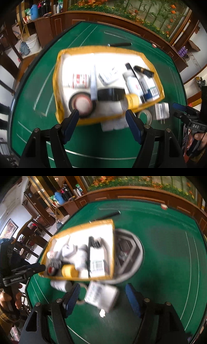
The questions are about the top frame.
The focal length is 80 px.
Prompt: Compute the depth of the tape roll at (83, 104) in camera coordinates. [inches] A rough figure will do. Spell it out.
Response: seven inches

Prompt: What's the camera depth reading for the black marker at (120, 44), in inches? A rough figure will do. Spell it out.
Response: twelve inches

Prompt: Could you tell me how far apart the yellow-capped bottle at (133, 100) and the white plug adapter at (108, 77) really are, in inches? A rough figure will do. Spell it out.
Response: three inches

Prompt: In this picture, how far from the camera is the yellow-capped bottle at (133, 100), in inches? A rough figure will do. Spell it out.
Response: seven inches

